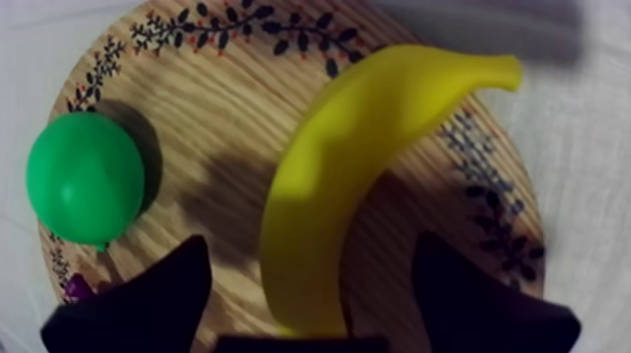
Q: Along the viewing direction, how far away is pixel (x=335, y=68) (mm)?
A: 137 millimetres.
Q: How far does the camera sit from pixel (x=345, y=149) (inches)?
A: Close to 4.5 inches.
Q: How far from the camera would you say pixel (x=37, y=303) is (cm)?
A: Close to 25.2 centimetres.
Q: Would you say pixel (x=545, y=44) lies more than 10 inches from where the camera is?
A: No
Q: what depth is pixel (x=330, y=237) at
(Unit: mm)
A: About 129 millimetres from the camera.
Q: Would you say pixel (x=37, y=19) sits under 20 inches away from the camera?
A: Yes
